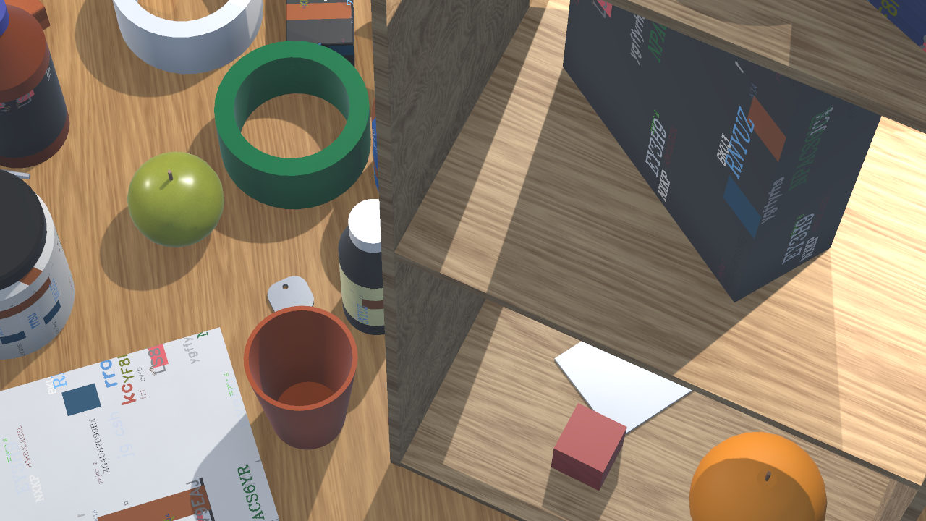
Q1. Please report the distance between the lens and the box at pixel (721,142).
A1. Approx. 0.99 m

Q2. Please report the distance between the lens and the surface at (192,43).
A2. Approx. 1.45 m

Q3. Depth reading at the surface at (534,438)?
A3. Approx. 1.37 m

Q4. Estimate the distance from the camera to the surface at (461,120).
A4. Approx. 1.10 m

